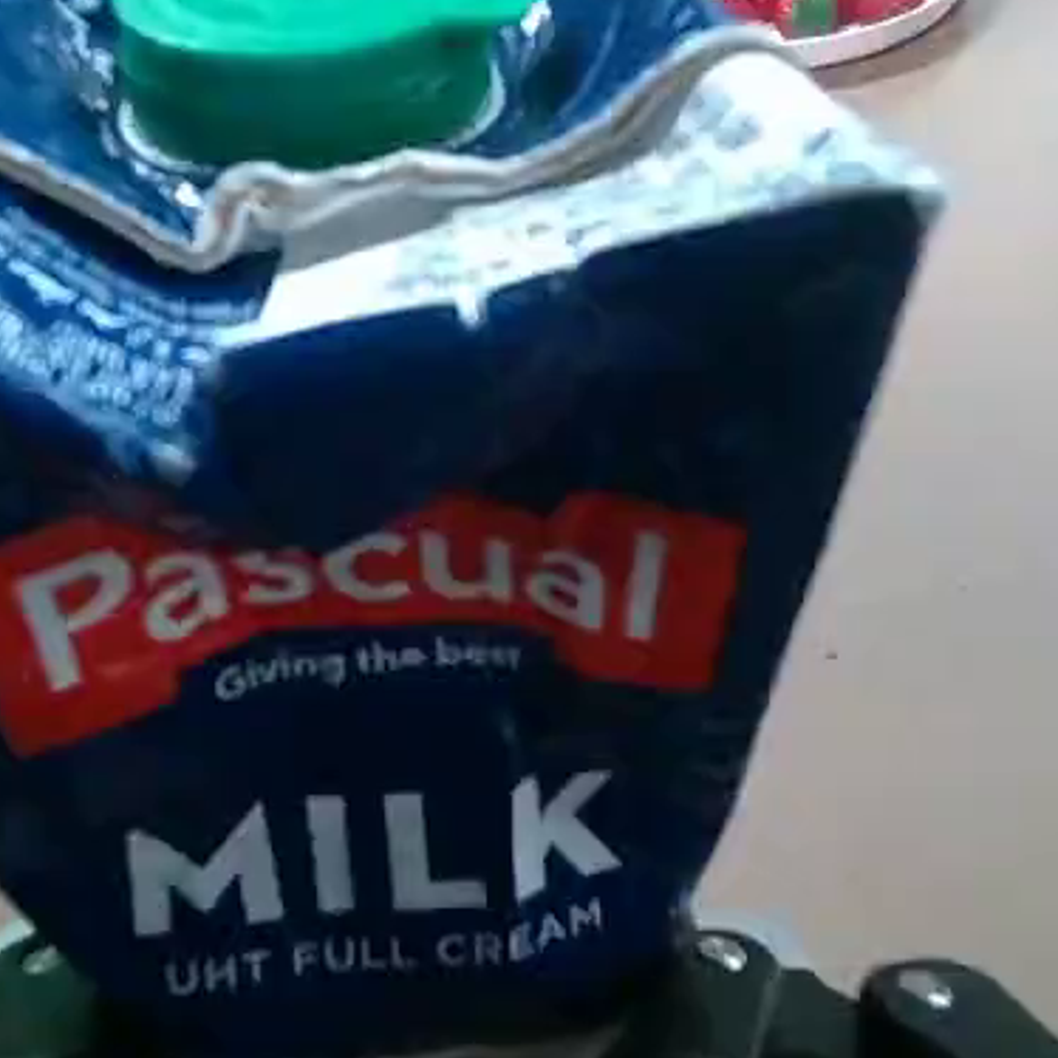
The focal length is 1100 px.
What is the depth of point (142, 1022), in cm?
9.6
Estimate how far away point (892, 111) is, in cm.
51.6
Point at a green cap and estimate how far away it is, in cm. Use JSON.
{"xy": [309, 43], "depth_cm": 7.6}
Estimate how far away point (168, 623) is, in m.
0.07
